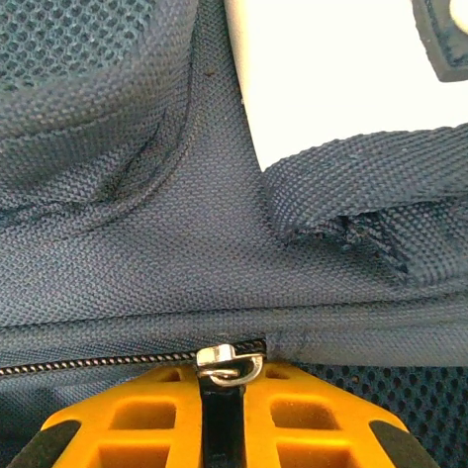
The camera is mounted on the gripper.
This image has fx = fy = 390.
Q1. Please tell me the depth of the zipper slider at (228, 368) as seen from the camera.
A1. About 3 inches.

